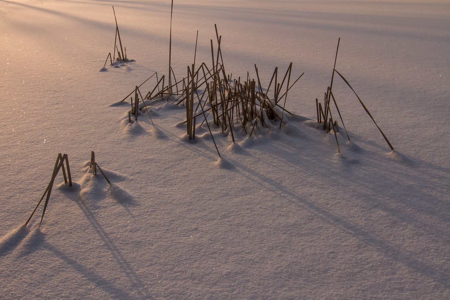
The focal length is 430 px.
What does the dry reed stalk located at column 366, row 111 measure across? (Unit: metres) About 0.009m
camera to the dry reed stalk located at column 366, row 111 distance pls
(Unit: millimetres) About 1944mm
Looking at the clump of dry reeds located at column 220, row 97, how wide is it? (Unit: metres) About 0.807m
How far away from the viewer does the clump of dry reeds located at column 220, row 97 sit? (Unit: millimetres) About 2116mm
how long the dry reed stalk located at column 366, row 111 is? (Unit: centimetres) About 42.6cm
